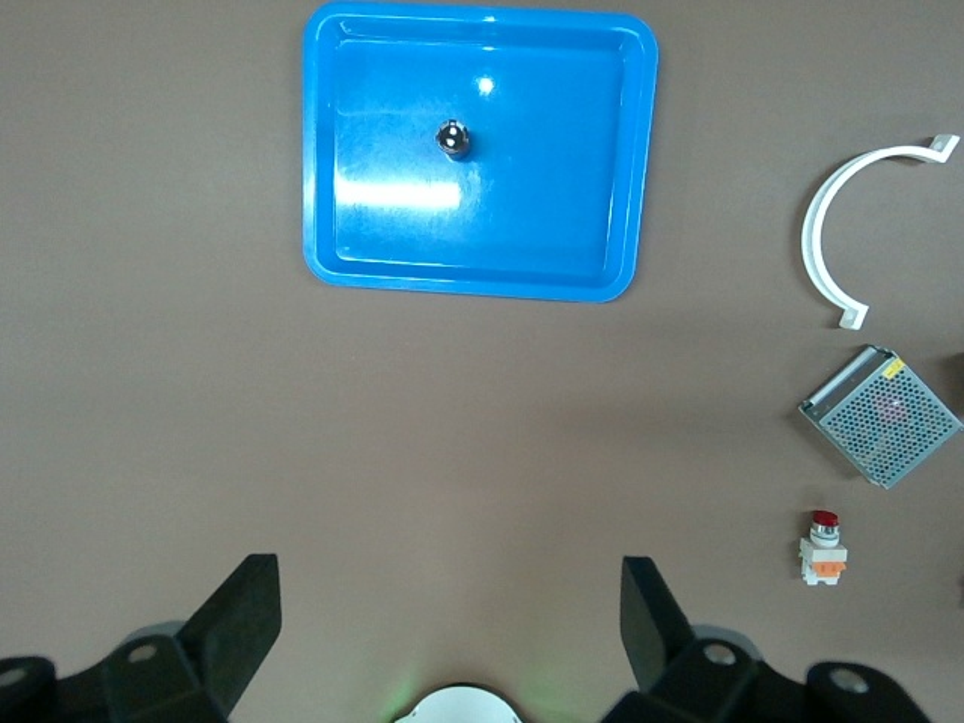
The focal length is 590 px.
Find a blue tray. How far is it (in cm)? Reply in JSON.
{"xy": [530, 217], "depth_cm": 59.9}
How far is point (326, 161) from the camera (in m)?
0.583
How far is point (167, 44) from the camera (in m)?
0.577
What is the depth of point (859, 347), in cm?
61.2
